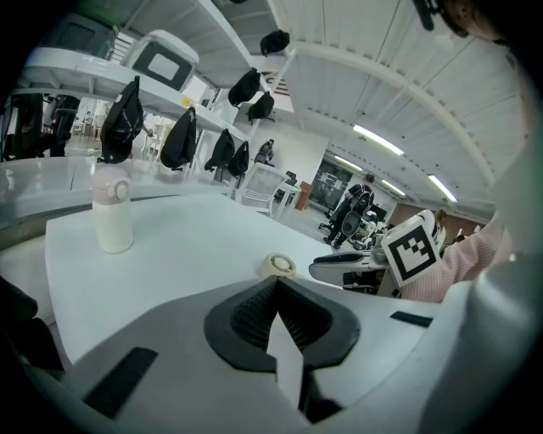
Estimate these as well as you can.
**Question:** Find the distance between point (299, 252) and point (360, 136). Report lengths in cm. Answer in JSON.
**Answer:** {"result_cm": 354.1}

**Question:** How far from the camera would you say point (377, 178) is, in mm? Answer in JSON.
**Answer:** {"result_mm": 3991}

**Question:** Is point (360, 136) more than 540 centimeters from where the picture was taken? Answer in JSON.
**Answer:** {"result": false}

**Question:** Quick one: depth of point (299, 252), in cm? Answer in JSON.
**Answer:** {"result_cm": 42.5}

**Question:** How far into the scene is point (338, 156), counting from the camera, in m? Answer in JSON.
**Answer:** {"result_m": 4.023}

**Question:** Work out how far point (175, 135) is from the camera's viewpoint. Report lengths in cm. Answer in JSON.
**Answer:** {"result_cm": 37.9}

